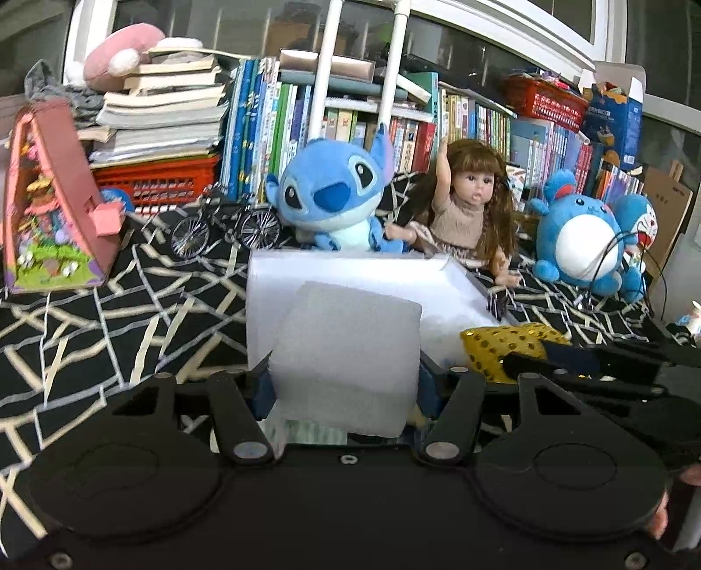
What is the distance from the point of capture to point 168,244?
0.441 metres

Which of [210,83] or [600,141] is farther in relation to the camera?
[600,141]

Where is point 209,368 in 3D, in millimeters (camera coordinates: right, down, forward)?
(-125, 82, 267)

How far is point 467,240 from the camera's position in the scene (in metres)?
0.529

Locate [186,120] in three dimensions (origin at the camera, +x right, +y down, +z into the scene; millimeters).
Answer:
(-228, -220, 383)

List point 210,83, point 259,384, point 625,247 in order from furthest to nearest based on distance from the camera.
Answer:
1. point 625,247
2. point 210,83
3. point 259,384

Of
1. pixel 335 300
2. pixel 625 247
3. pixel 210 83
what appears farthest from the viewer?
pixel 625 247

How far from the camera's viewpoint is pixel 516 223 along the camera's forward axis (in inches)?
25.04

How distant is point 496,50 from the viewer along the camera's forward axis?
673 millimetres

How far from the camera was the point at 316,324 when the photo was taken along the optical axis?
13.5 cm

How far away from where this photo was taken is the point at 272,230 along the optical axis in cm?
49.7

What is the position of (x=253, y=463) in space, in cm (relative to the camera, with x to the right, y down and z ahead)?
(-1.9, 3.7, 5.5)

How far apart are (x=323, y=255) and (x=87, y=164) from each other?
375mm

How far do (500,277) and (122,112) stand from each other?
656 mm

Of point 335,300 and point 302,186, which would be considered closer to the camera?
point 335,300

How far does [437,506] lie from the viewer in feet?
0.143

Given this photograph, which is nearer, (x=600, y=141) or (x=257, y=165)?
(x=257, y=165)

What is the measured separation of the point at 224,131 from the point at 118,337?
336 millimetres

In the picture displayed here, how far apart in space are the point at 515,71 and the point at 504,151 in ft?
0.791

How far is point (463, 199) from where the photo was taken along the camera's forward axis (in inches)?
19.64

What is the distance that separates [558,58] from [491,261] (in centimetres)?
72.0

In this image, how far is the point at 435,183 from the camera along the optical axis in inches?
20.31

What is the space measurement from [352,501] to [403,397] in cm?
7.3
